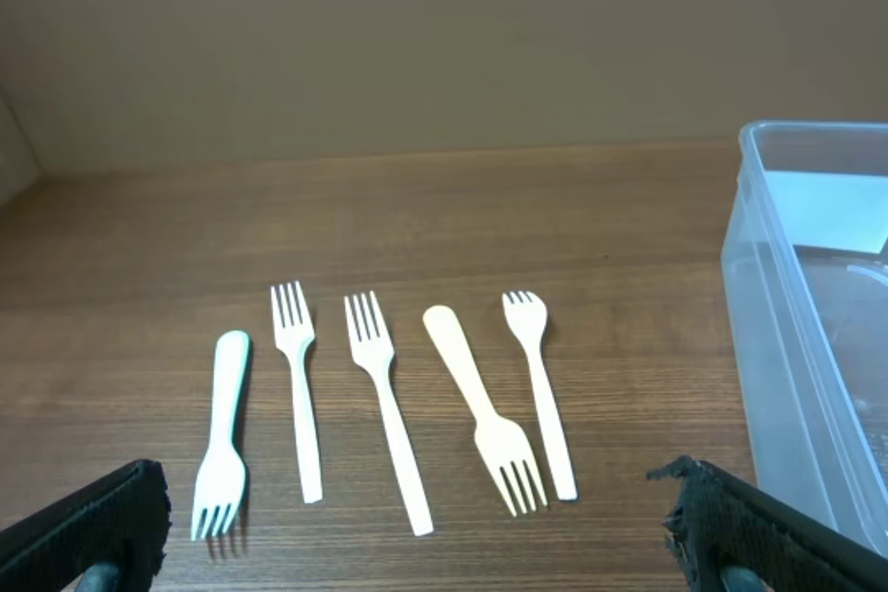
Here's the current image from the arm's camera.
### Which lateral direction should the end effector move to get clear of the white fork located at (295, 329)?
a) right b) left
a

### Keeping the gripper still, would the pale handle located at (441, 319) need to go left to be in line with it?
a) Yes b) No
a

